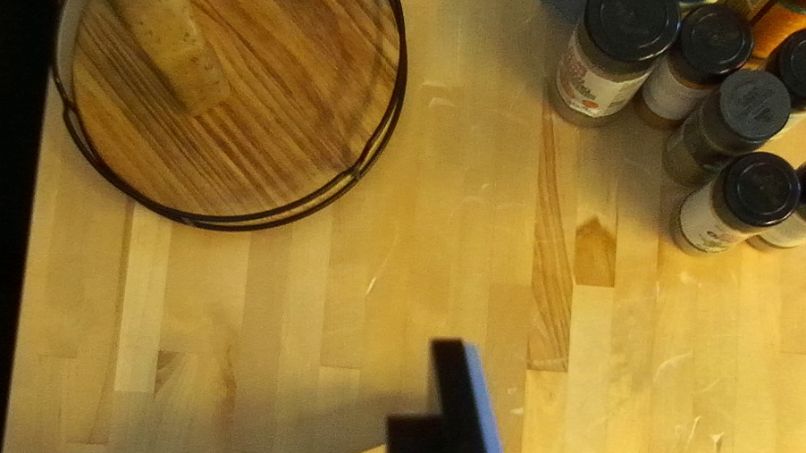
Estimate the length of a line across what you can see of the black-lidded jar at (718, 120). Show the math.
True span ≈ 4.0 cm
Opposite edges: (701, 101), (746, 152)
Span in pixels = √((746 - 701)² + (152 - 101)²) = 68 px
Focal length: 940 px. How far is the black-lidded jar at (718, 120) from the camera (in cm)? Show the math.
Depth = focal length · true span / span in pixels = 940 · 4.0 / 68 = 55.3 cm
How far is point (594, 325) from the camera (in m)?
0.642
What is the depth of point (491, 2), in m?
0.671
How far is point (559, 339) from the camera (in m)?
0.642
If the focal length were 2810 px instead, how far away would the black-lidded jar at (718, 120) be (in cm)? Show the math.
Depth = focal length · true span / span in pixels = 2810 · 4.0 / 68 = 165.3 cm
